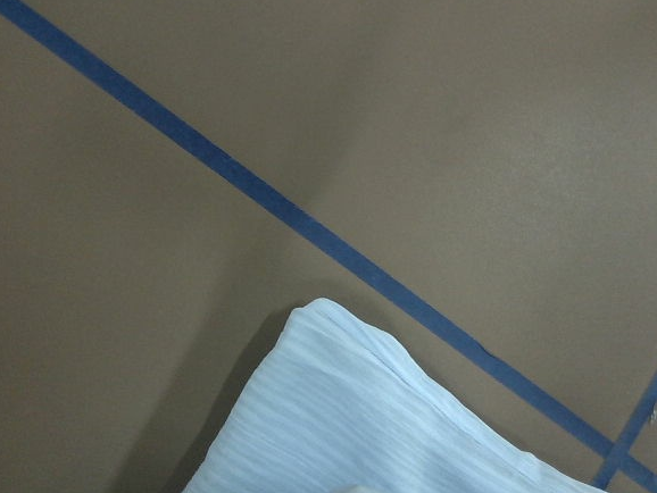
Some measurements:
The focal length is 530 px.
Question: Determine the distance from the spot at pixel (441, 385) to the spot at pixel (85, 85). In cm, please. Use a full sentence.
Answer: The segment joining the spot at pixel (441, 385) and the spot at pixel (85, 85) has a length of 21.4 centimeters.

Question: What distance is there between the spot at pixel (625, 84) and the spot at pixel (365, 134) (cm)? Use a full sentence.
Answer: The direct distance between the spot at pixel (625, 84) and the spot at pixel (365, 134) works out to 14.8 centimeters.

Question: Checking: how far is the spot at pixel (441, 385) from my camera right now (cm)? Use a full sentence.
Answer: The photo places the spot at pixel (441, 385) at a depth of 26.1 centimeters.

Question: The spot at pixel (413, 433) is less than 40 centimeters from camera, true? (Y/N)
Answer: Y.

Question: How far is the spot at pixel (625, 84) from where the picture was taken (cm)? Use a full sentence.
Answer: The spot at pixel (625, 84) has a depth from the camera of 28.3 centimeters.

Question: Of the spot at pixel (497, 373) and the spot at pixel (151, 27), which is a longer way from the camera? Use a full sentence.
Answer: Of the spot at pixel (497, 373) and the spot at pixel (151, 27), the more distant from the viewpoint is the spot at pixel (497, 373).

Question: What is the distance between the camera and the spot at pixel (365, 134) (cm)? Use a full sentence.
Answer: The camera is separated from the spot at pixel (365, 134) by 25.3 centimeters.

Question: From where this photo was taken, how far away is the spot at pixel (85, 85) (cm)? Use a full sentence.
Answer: Along the camera's viewing axis, the spot at pixel (85, 85) is 22.6 centimeters out.

